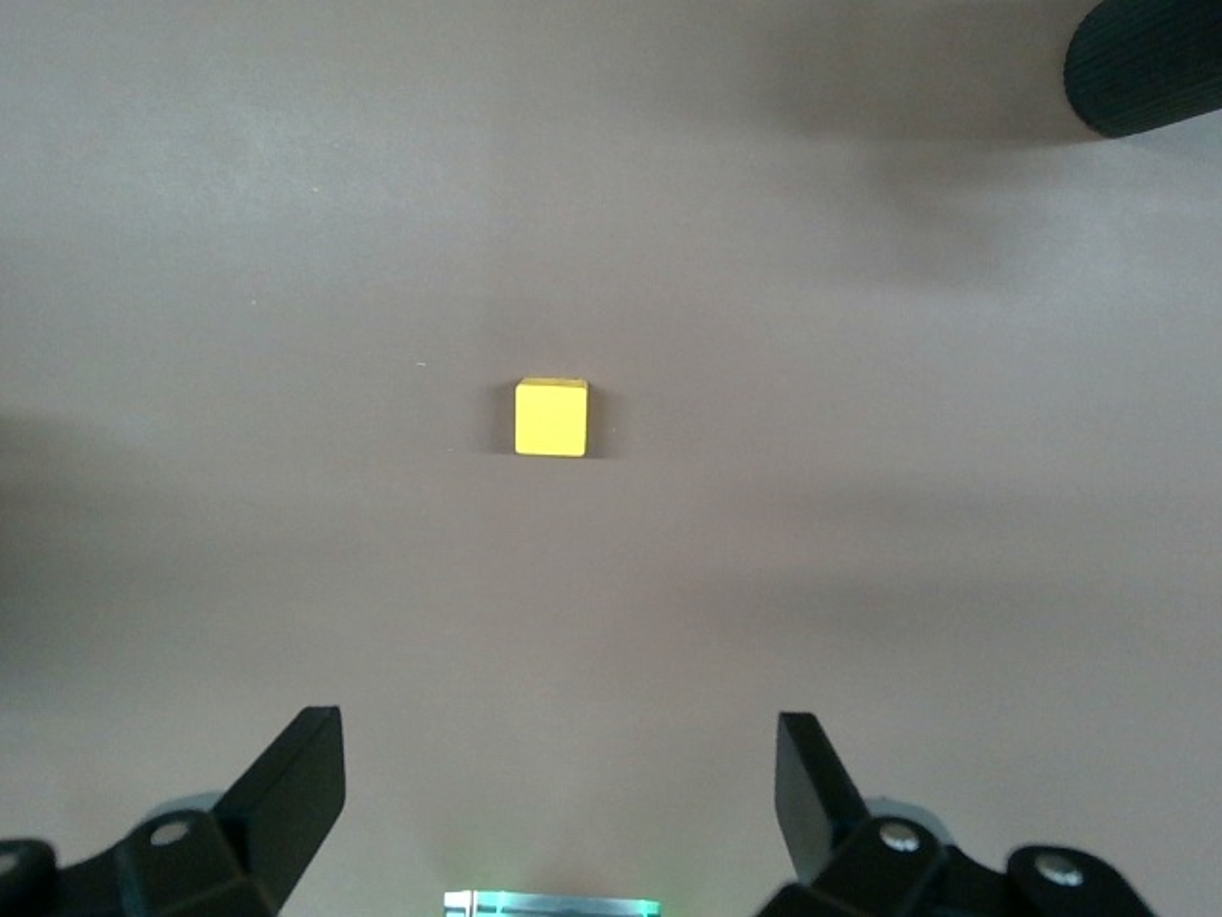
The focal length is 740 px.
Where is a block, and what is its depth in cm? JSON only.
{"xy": [548, 405], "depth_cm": 52.0}
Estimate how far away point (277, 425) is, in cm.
57.0
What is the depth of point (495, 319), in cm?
55.5
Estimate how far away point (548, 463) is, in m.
0.580
